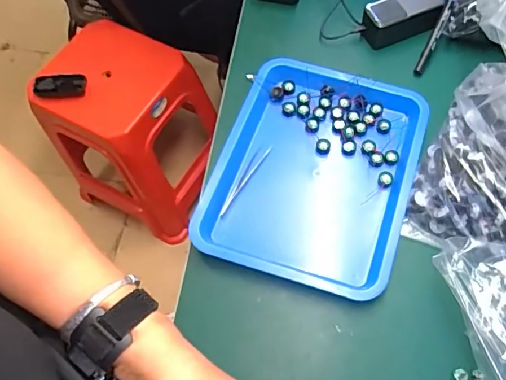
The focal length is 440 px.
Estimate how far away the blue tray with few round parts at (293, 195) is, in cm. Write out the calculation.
Opposite edges: (340, 72), (280, 279)
Physical size across the line of sight ≈ 30.1 cm
Size in pixels = √((340 - 280)² + (279 - 72)²) = 216 px
Distance from the camera = focal length × physical size / size in pixels = 440 × 30.1 / 216 = 61.3 cm
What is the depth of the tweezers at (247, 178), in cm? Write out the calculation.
Opposite edges: (270, 147), (218, 218)
Physical size across the line of sight ≈ 12.2 cm
Size in pixels = √((270 - 218)² + (218 - 147)²) = 88 px
Distance from the camera = focal length × physical size / size in pixels = 440 × 12.2 / 88 = 61.0 cm
